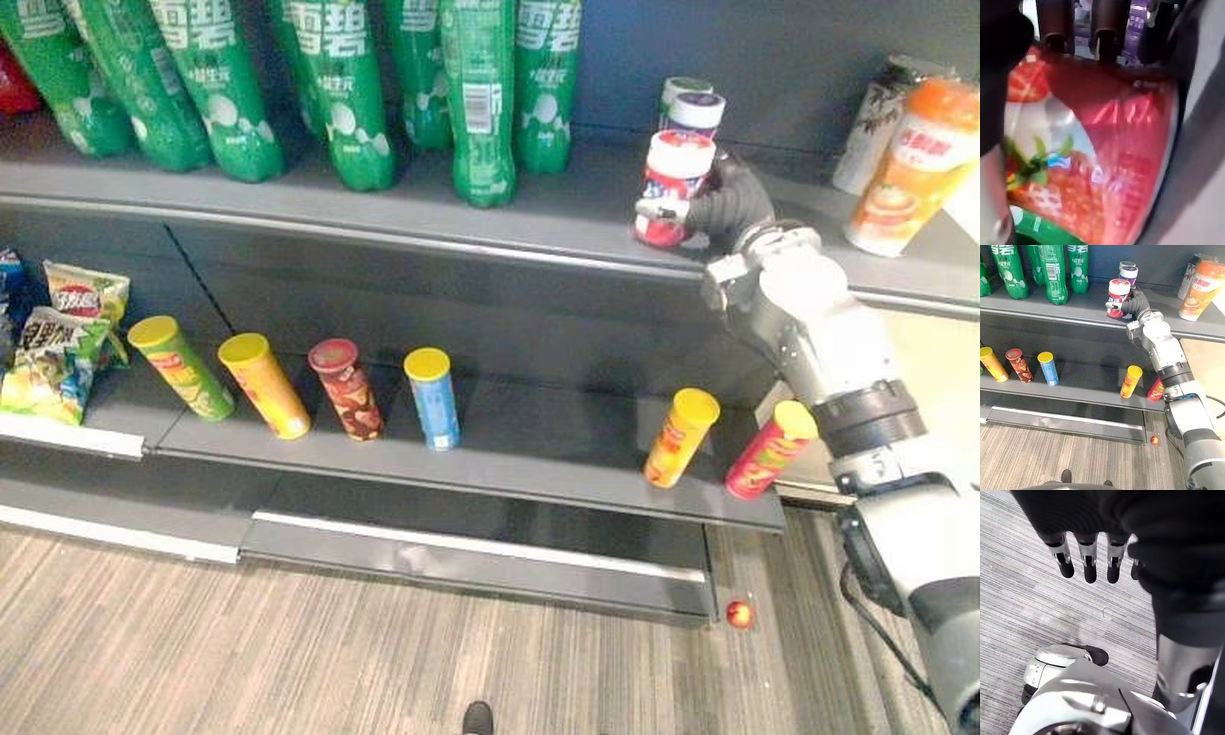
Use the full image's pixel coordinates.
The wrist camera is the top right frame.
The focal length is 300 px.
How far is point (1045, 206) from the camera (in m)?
0.095
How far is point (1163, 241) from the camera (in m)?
0.076
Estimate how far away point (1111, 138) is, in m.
0.086
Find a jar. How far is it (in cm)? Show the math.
Position in the image: (1097, 141)
Endpoints: (1067, 230), (1100, 64)
Apparent size = √((1100 − 1067)² + (230 − 64)²) = 169 px
True size ≈ 5.4 cm
Distance from the camera = focal length × true size ÷ apparent size = 300 × 5.4 ÷ 169 = 9.6 cm
